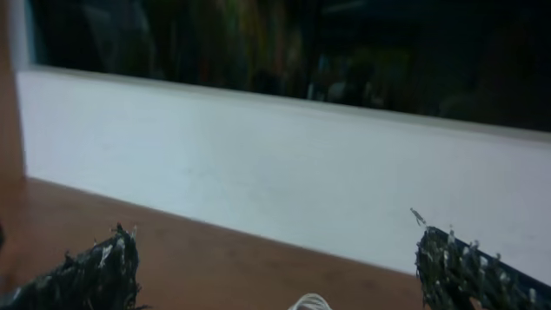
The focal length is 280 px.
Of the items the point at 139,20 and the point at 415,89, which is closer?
the point at 415,89

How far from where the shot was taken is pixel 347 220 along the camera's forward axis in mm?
703

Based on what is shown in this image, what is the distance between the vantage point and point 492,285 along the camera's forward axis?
0.218ft

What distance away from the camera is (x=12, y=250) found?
1.960 feet

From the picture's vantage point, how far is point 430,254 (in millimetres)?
89

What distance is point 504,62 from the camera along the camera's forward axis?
575 mm

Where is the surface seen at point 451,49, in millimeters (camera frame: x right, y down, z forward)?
(371, -222, 592)

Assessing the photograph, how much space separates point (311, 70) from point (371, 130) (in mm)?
198

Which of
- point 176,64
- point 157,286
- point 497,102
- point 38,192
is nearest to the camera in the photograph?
point 157,286

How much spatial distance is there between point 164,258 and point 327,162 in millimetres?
438

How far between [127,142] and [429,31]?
829 millimetres

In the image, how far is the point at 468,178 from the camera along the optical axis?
62.8cm

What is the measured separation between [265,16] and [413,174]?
50.8cm

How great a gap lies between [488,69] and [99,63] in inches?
38.90

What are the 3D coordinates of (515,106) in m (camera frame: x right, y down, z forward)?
(0.501, -0.101, 0.587)

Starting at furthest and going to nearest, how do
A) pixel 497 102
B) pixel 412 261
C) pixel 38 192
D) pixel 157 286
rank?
1. pixel 38 192
2. pixel 412 261
3. pixel 497 102
4. pixel 157 286

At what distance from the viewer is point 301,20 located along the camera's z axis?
2.133 ft

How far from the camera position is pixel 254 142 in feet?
2.354

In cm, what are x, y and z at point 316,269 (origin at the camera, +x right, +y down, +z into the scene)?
(9.8, 27.2, 67.0)

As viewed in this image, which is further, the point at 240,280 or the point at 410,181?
the point at 410,181

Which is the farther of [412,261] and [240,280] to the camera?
[412,261]

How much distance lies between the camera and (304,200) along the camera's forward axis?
71.6 centimetres

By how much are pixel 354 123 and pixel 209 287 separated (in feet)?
1.548
